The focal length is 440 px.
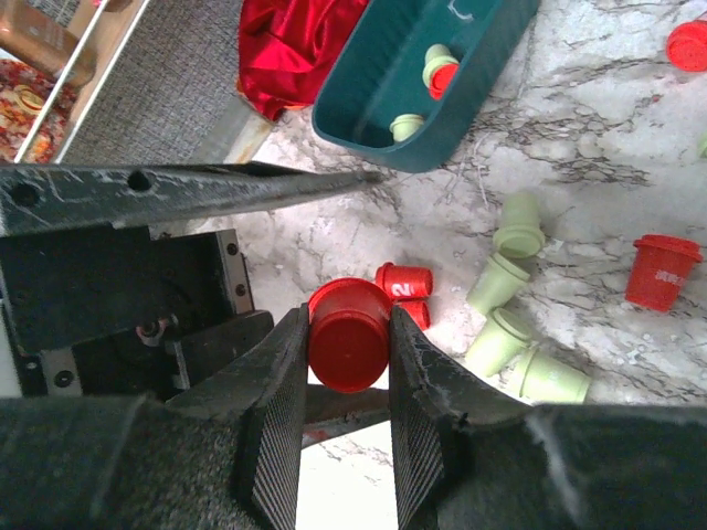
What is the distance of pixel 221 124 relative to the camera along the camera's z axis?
2.165 ft

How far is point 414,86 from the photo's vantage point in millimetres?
463

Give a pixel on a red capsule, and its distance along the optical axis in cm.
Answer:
(349, 331), 12.4 cm

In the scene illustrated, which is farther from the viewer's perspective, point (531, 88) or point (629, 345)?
point (531, 88)

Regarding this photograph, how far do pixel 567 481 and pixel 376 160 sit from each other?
395mm

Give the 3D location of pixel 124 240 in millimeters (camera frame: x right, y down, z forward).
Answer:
(-86, -10, 161)

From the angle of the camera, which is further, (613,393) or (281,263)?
(281,263)

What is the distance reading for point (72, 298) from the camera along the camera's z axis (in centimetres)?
14.6

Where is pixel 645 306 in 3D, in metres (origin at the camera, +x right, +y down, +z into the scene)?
(0.186, 0.025, 0.275)

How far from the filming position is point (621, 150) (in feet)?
1.04

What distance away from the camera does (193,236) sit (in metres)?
0.20

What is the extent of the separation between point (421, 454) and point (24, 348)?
13.2 centimetres

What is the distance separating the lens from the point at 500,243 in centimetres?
31.7

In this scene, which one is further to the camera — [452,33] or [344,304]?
[452,33]

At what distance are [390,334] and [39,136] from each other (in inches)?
20.41

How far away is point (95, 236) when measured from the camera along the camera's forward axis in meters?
0.15

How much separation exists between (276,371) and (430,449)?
0.130 feet

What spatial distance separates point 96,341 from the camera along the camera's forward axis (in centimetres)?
16.4
